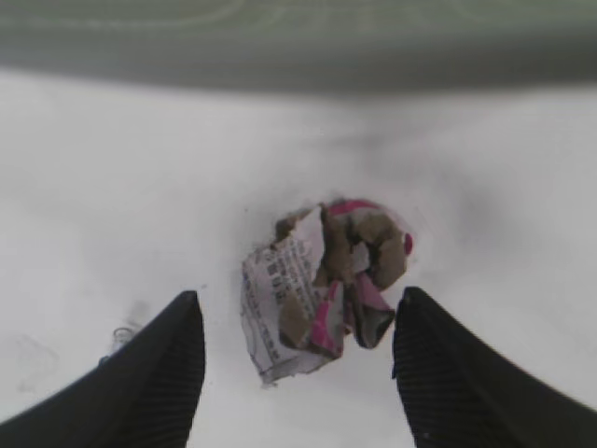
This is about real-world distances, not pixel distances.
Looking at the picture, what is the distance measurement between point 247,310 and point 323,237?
0.03m

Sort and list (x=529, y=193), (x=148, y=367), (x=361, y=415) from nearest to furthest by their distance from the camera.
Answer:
(x=148, y=367), (x=529, y=193), (x=361, y=415)

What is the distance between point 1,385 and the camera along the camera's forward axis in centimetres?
15.8

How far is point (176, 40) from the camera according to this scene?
120mm

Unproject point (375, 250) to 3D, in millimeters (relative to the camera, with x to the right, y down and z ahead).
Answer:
(20, 12, 123)

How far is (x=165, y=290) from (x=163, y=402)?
0.06m

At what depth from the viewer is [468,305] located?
13.2cm

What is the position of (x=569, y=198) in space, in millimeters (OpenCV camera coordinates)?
(70, -2, 120)

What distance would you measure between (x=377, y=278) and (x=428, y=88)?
0.05 metres

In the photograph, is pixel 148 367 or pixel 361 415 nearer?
pixel 148 367

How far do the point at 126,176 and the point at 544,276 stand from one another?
120 mm

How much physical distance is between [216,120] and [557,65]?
87mm

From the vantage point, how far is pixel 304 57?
0.12 m

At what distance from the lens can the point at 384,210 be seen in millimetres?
127

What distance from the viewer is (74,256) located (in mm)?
141

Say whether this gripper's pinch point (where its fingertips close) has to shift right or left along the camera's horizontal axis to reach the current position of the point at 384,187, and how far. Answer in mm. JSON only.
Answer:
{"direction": "right", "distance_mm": 24}

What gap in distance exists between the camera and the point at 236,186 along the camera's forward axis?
129mm

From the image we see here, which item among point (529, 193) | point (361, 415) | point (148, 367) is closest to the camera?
point (148, 367)

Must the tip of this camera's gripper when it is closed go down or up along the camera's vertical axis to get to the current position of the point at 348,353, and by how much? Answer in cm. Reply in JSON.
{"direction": "down", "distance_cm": 1.9}

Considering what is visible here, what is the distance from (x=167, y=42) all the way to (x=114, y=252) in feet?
0.21

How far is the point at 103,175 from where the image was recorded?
0.13 metres

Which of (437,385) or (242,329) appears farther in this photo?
(242,329)

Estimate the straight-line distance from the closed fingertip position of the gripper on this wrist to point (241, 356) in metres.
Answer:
0.04

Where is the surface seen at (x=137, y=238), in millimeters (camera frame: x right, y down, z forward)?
(-48, 9, 137)

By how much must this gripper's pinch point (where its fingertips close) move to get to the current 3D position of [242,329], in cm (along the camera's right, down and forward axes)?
(-1.7, 1.2, 1.9)

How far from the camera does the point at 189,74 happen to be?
12.2 centimetres
